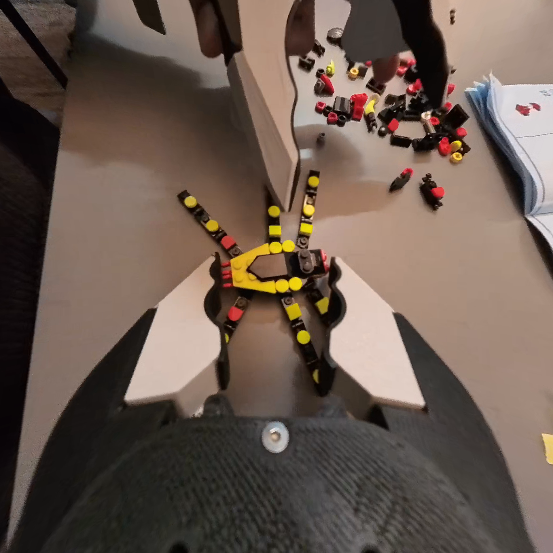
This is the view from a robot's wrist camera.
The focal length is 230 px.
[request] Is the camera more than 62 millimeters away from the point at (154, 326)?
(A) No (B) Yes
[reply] (B)
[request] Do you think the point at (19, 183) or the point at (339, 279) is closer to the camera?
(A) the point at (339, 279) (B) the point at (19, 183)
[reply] (A)
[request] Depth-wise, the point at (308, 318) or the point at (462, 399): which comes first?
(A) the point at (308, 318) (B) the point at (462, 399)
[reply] (B)
